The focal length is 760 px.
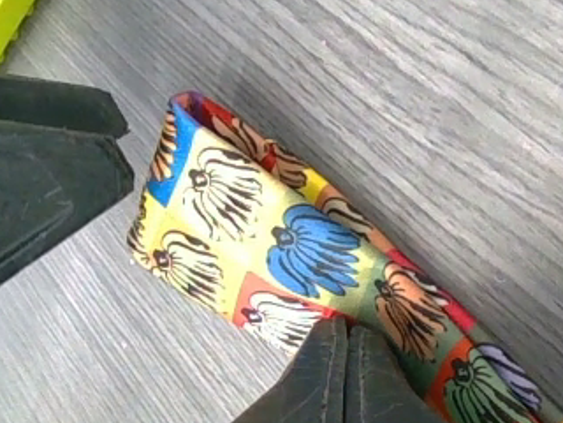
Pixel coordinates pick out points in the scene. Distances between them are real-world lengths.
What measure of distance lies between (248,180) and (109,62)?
88mm

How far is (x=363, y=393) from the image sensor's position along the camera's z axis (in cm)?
10.1

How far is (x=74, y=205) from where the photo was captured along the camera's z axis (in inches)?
6.13

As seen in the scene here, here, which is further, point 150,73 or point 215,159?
point 150,73

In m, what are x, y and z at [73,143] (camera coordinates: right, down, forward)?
(-0.040, -0.013, 0.154)

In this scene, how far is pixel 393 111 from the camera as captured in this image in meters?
0.141

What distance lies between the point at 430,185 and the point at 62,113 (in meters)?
0.093

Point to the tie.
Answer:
[296, 244]

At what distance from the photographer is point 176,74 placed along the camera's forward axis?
19.5cm

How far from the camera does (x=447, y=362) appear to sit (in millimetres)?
128

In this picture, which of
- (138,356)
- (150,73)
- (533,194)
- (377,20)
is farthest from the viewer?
(138,356)

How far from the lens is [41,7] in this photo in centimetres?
24.7

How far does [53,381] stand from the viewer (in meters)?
0.293

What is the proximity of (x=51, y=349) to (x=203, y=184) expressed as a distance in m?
0.161

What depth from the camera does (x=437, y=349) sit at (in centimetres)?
13.0

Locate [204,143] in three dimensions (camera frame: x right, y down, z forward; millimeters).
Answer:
(-15, -13, 153)

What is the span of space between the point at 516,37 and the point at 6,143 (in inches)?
3.75
